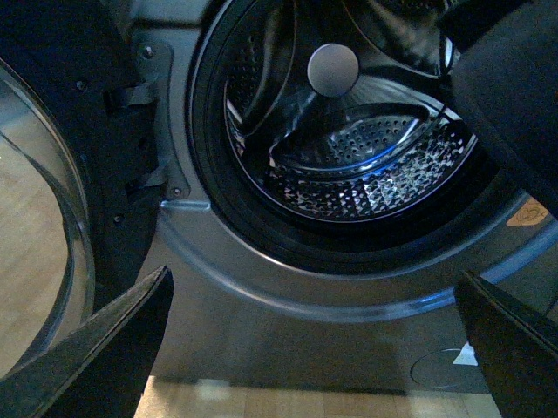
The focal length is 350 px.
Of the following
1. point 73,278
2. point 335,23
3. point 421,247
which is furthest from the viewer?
point 335,23

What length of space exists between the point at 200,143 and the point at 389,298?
315 mm

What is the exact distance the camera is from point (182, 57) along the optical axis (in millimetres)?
311

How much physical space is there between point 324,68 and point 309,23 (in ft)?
0.290

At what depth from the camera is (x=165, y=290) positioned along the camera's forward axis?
0.094 meters

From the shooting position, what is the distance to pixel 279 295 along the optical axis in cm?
46.8

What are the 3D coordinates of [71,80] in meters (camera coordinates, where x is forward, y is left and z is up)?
(0.243, 0.146, 0.094)

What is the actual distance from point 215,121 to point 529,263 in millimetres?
407

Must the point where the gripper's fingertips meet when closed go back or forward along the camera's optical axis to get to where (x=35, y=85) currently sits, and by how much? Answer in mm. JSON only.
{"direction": "forward", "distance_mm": 120}

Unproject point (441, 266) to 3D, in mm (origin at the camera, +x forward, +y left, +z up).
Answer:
(434, -204, -65)

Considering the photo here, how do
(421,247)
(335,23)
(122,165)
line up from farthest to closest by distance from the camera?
(335,23) → (421,247) → (122,165)

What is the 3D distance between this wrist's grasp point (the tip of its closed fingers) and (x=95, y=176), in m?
0.242

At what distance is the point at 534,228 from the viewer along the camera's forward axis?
39.6 cm

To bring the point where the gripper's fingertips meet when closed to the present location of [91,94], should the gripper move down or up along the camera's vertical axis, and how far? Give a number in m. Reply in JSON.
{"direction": "up", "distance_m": 0.108}

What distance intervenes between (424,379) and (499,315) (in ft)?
1.873

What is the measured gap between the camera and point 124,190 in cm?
31.3

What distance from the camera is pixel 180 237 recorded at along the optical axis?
42.0 centimetres

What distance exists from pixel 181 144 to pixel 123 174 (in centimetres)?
7.2

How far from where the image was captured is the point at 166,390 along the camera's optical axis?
1.969 ft

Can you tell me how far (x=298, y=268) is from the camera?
0.438 meters

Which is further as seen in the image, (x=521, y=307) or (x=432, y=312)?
(x=432, y=312)

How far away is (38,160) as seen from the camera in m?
0.197

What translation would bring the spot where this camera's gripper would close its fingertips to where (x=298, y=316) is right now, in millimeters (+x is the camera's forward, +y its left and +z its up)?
(369, -17, -120)

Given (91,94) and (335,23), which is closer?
(91,94)

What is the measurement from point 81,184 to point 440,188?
0.418m

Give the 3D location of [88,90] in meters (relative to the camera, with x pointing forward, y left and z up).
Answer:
(0.256, 0.141, 0.092)

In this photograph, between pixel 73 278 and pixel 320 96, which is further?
pixel 320 96
